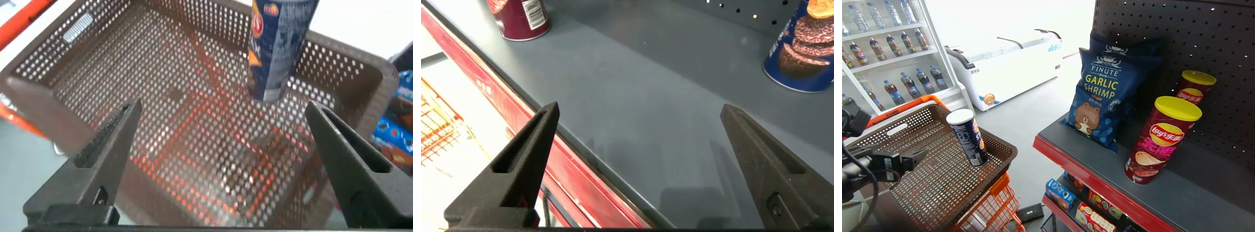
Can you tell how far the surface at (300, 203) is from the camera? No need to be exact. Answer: 0.27 metres
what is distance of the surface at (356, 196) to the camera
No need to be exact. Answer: 0.08 metres
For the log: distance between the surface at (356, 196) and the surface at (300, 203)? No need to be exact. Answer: 0.21 metres
